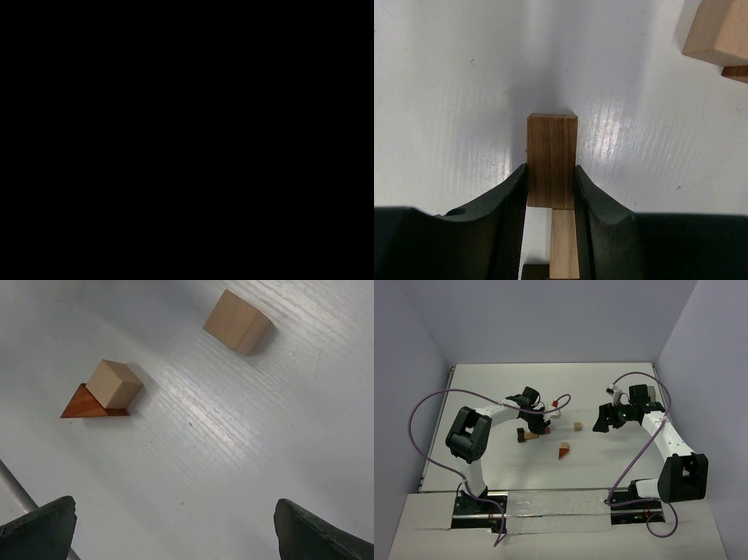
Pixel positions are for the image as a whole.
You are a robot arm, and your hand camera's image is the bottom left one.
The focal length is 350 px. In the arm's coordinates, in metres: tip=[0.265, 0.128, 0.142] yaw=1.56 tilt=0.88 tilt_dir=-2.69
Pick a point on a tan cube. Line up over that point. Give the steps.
Tan cube: pixel (115, 383)
Spot straight below the gripper: (263, 469)
Offset right in the picture ≈ -0.115 m
Offset up in the picture ≈ 0.066 m
Picture right, in the arm's axes = (cos(yaw), sin(yaw)) = (cos(1.56), sin(1.56)) = (0.011, 1.000)
Picture up, in the arm's axes = (-sin(yaw), cos(yaw)) = (-1.000, 0.011)
Move = offset right × picture right + offset up × picture up = -0.115 × (0.011, 1.000) + 0.066 × (-1.000, 0.011) = (-0.067, -0.114) m
New position = tip + move = (0.265, 0.128) + (-0.067, -0.114) = (0.198, 0.014) m
Distance to move = √((-0.067)² + (-0.114)²) = 0.132 m
Lined up before moving (within 0.02 m)? 0.132 ≥ 0.02, so no
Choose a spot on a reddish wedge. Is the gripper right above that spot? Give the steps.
Reddish wedge: pixel (83, 406)
Spot straight below the gripper: (263, 469)
Offset right in the picture ≈ -0.154 m
Offset up in the picture ≈ 0.048 m
Picture right, in the arm's axes = (cos(yaw), sin(yaw)) = (cos(1.56), sin(1.56)) = (0.011, 1.000)
Picture up, in the arm's axes = (-sin(yaw), cos(yaw)) = (-1.000, 0.011)
Move = offset right × picture right + offset up × picture up = -0.154 × (0.011, 1.000) + 0.048 × (-1.000, 0.011) = (-0.050, -0.153) m
New position = tip + move = (0.265, 0.128) + (-0.050, -0.153) = (0.215, -0.025) m
Distance to move = √((-0.050)² + (-0.153)²) = 0.161 m
Lined up (within 0.02 m)? 0.161 ≥ 0.02, so no
